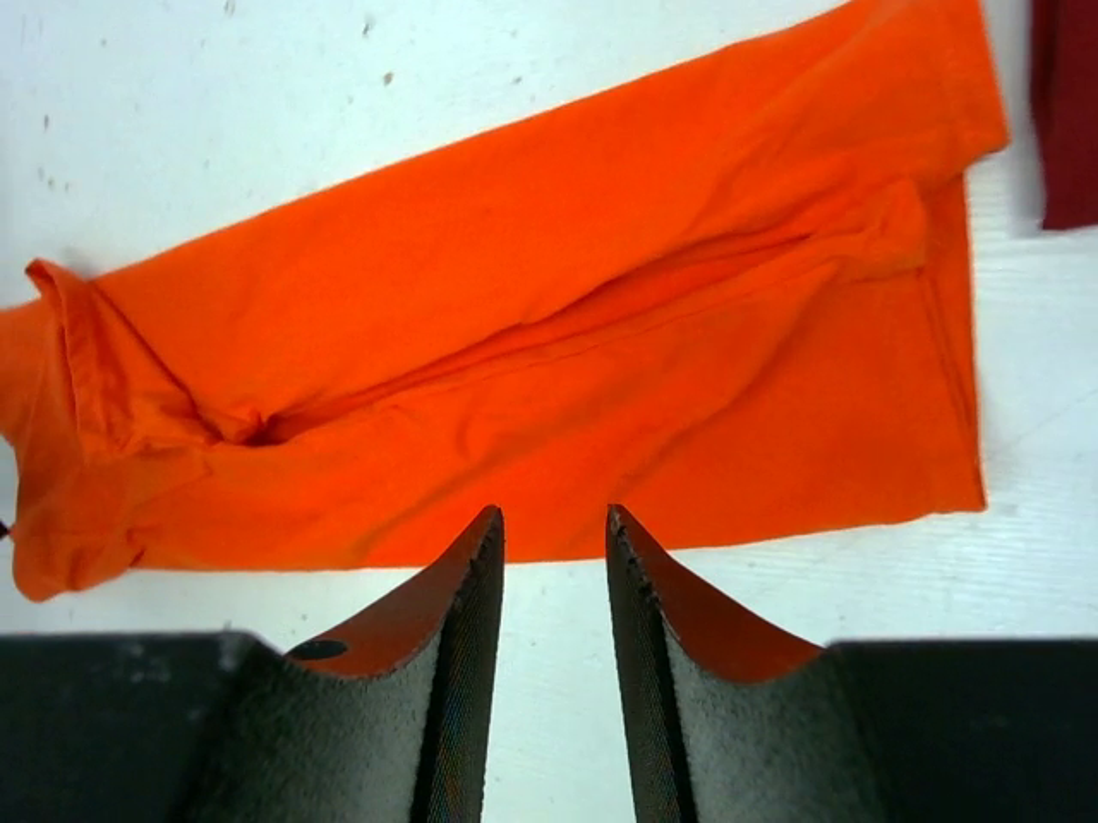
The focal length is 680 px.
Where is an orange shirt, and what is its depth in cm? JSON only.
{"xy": [567, 360], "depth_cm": 32.0}
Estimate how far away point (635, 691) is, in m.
0.099
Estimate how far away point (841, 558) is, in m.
0.295
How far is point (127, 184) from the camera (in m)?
0.403
